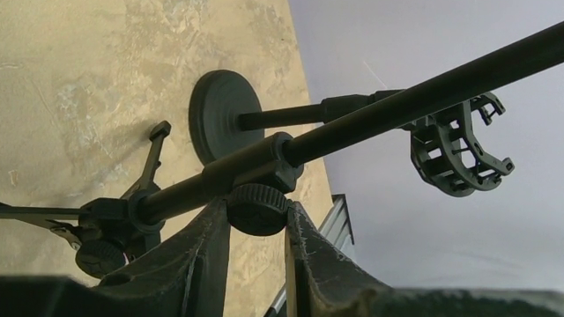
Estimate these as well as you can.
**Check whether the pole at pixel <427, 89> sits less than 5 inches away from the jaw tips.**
Yes

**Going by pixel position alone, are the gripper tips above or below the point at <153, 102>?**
Below

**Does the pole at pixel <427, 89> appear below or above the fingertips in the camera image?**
Above

